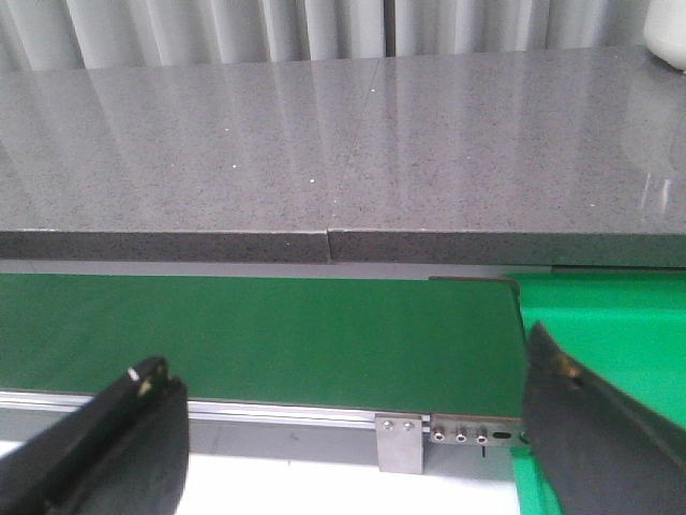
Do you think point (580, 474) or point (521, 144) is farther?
point (521, 144)

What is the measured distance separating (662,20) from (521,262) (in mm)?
554

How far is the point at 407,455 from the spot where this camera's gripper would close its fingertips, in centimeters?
31.5

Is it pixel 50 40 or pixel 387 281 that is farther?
pixel 50 40

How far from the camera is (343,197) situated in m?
0.59

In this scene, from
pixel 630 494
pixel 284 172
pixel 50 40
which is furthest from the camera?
pixel 50 40

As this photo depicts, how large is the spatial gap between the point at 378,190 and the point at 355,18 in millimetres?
590

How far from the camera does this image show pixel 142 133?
31.51 inches

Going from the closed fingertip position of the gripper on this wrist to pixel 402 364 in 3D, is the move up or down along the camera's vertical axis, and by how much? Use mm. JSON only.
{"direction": "down", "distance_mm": 61}

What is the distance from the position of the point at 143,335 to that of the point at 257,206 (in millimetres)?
191

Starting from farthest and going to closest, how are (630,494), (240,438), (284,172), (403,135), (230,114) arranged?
(230,114) → (403,135) → (284,172) → (240,438) → (630,494)

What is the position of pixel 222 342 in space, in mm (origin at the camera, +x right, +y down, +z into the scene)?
(-99, 83, 448)

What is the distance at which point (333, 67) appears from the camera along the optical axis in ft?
3.34

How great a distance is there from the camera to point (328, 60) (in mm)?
1057

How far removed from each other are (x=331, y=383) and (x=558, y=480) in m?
0.31

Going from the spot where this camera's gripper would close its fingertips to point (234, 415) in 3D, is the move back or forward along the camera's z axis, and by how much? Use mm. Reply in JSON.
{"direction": "forward", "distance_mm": 281}

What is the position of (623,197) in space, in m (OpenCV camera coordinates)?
(0.287, -0.048, 0.539)

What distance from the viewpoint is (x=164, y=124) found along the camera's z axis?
2.703 ft

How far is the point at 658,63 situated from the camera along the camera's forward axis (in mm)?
880

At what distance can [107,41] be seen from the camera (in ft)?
3.71

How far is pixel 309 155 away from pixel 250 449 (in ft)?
1.25

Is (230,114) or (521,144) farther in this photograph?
(230,114)

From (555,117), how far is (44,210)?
2.165ft

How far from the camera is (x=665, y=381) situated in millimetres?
462

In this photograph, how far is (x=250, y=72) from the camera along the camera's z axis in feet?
3.39

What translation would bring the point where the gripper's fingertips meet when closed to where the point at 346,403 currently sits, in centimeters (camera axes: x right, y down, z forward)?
(0.2, 8.4, 27.0)

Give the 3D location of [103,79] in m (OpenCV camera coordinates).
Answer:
(-0.471, -0.329, 1.062)
